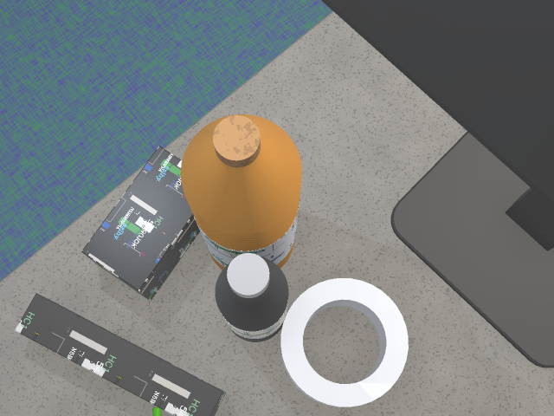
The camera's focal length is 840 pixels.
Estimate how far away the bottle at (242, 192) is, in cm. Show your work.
True size ≈ 8.2 cm
Edge pixels: (184, 192), (299, 192)
Apparent size = 299 − 184 = 115 px
Depth = focal length × true size ÷ apparent size = 840 × 8.2 ÷ 115 = 59.9 cm
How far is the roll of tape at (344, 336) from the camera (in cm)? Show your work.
True size ≈ 11.5 cm
Edge pixels: (344, 278), (344, 406)
Apparent size = 406 − 278 = 128 px
Depth = focal length × true size ÷ apparent size = 840 × 11.5 ÷ 128 = 75.5 cm
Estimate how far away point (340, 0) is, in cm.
72.7
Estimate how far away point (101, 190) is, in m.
1.54
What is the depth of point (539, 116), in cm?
61.5
